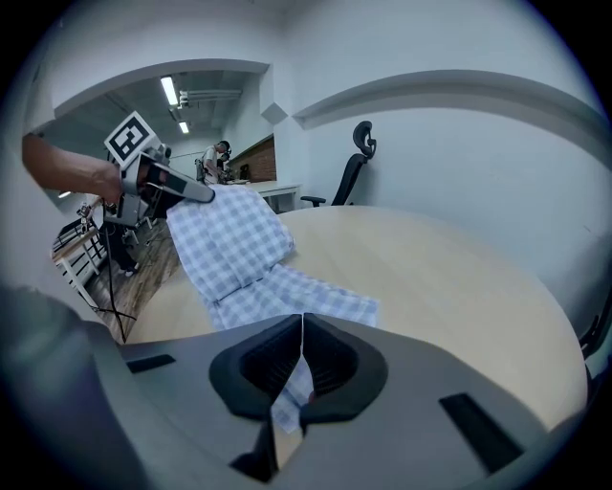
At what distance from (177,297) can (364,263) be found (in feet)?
1.137

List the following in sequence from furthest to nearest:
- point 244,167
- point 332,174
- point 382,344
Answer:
point 244,167 → point 332,174 → point 382,344

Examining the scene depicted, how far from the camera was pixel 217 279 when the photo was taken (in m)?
0.186

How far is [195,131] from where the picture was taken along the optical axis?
12.357ft

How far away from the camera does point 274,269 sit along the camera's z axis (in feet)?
0.805

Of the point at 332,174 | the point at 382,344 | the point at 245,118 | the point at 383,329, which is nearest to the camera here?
the point at 382,344

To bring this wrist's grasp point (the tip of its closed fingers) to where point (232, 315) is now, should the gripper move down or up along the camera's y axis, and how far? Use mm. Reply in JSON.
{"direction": "down", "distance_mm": 44}

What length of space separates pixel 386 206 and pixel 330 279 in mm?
947

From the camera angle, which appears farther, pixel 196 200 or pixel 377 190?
pixel 377 190

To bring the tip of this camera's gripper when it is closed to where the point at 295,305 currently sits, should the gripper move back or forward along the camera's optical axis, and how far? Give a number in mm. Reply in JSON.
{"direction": "forward", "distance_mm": 77}

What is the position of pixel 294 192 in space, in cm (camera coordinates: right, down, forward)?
(-10.3, -50.0, 140.6)

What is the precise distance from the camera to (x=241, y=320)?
0.165 meters

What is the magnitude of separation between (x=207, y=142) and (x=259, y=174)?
3.916 metres

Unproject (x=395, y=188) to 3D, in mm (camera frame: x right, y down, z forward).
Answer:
(608, -365, 843)

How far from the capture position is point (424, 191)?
70.0 centimetres

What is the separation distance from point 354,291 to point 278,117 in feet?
6.060

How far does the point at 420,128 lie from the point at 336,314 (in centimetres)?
106.8

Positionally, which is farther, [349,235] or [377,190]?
[377,190]

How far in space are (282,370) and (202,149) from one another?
6.688 m

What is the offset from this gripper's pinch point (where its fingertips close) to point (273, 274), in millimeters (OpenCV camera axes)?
(-45, 0, 130)

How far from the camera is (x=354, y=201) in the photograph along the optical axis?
1.152 meters

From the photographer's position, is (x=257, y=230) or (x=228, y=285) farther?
(x=257, y=230)

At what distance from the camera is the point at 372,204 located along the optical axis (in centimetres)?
102.5

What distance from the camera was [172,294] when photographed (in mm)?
200

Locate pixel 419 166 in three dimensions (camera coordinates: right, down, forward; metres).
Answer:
(0.685, -0.458, 0.672)

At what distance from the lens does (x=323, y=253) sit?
300 mm

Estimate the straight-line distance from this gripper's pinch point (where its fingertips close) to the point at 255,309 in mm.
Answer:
101
